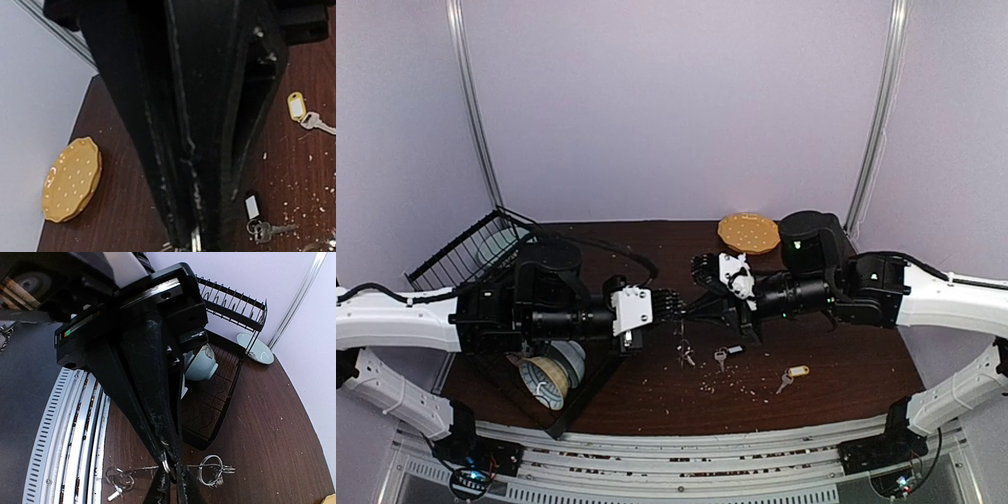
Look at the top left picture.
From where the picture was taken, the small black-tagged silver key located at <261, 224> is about 37.1 centimetres away.
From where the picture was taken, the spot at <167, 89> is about 9.3 centimetres away.
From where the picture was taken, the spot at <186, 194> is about 9.2 centimetres away.
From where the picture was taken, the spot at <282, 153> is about 40.6 centimetres away.
